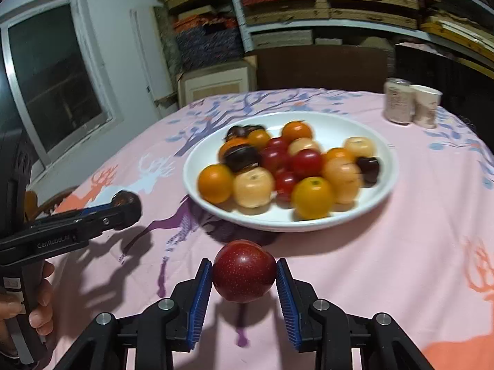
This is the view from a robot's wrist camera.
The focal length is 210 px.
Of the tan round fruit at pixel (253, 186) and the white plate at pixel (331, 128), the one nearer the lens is the tan round fruit.
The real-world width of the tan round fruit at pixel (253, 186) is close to 3.8 cm.
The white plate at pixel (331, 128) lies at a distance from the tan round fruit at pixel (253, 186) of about 19.3 cm.
